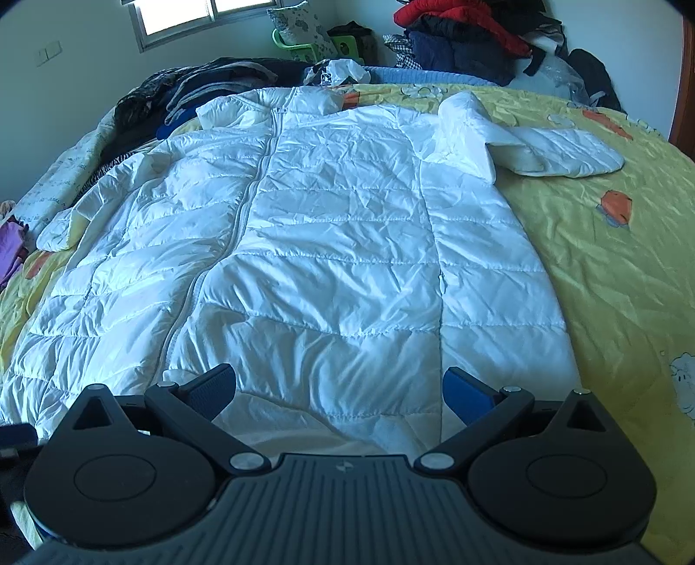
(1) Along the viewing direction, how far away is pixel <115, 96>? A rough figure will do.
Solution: 130cm
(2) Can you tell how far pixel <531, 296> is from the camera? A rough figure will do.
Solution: 19cm
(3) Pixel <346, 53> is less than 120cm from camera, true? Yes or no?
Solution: no
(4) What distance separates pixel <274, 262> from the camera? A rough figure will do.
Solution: 23cm
